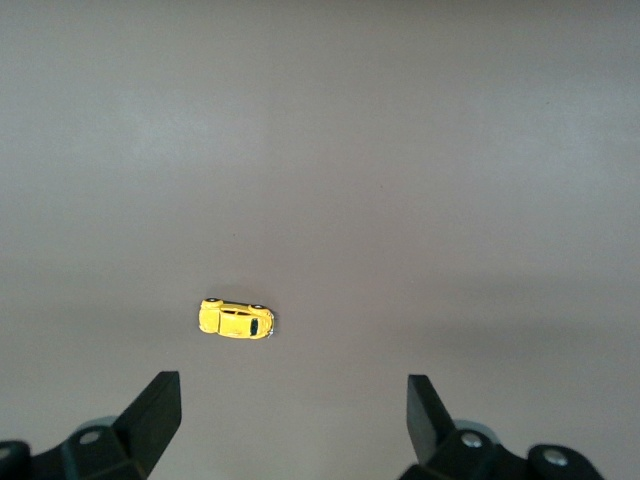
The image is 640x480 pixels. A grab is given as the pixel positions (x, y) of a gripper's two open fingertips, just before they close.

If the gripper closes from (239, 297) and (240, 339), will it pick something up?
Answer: Yes

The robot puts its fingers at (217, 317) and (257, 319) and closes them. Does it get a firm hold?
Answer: No

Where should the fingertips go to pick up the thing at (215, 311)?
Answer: [[234, 343], [240, 291]]

